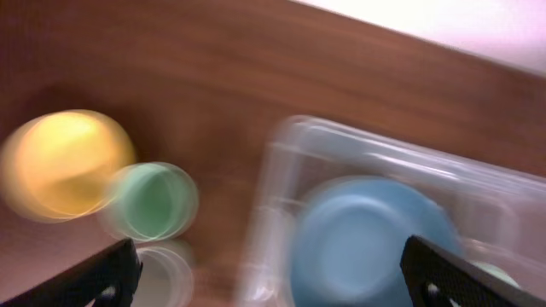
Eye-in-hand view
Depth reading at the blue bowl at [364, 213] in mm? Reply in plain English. The depth is 355mm.
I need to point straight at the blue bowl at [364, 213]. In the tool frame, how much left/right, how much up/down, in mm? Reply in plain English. Go 116mm right and 153mm down.
